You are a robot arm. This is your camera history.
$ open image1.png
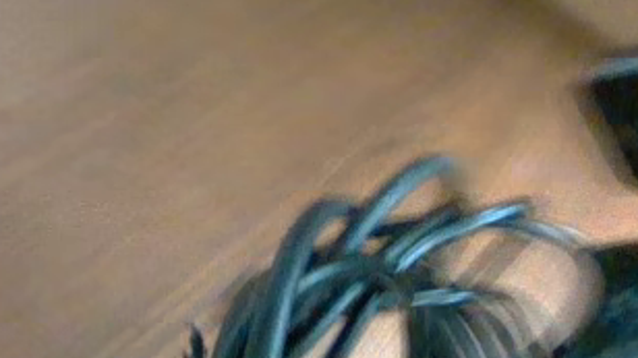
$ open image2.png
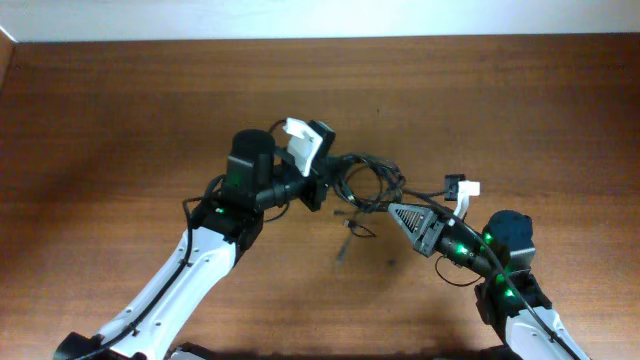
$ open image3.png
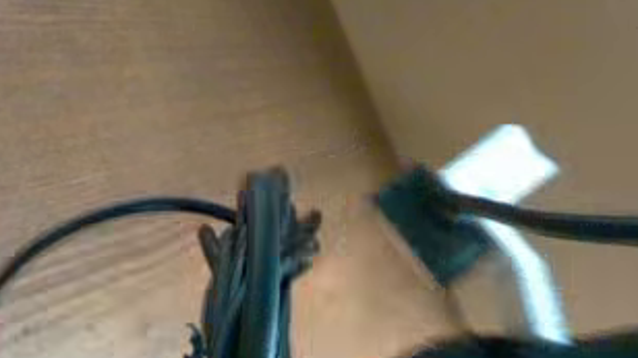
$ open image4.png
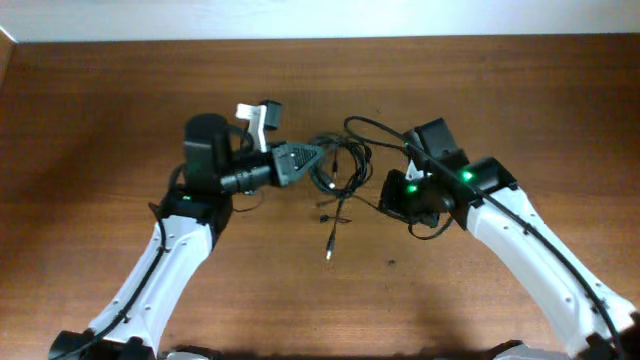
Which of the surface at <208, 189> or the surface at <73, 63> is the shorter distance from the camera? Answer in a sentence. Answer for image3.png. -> For the surface at <208, 189> versus the surface at <73, 63>, closer to the camera is the surface at <73, 63>.
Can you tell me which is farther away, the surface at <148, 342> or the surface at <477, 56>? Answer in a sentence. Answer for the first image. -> Checking the surface at <148, 342> against the surface at <477, 56>, the farther from the camera turns out to be the surface at <477, 56>.
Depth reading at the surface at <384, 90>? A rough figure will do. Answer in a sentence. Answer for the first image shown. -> The surface at <384, 90> appears at a camera distance of 22 inches.
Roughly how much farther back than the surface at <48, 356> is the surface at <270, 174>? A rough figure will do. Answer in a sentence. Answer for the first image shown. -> Seen from the camera, the surface at <270, 174> lies further off than the surface at <48, 356> by about 5 inches.
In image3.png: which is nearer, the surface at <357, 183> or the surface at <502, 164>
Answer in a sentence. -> Between the surface at <357, 183> and the surface at <502, 164>, the one closer to the camera is the surface at <502, 164>.
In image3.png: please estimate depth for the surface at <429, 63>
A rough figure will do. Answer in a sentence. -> The surface at <429, 63> lies at roughly 36 inches from the camera.
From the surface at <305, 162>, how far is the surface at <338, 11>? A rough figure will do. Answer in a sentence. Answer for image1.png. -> The distance separating the surface at <305, 162> and the surface at <338, 11> is roughly 8 inches.
